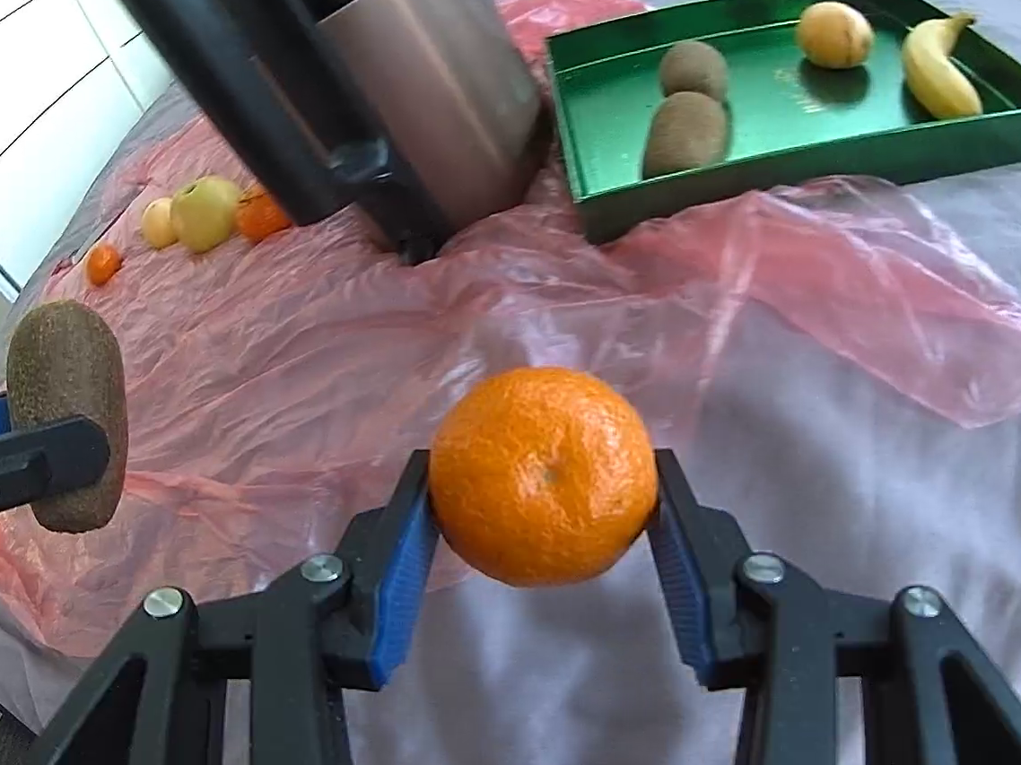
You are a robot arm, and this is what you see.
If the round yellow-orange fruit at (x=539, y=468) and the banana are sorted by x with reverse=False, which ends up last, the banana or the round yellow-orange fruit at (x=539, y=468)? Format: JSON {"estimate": "the banana"}
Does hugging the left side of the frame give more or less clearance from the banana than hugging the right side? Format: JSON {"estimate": "more"}
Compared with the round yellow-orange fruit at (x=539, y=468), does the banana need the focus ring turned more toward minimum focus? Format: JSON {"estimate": "no"}
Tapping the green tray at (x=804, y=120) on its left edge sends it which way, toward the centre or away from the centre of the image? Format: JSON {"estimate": "away from the centre"}
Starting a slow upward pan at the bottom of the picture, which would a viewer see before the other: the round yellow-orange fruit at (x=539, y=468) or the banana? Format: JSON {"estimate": "the round yellow-orange fruit"}
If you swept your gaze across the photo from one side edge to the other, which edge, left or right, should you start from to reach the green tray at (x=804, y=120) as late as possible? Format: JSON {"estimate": "left"}
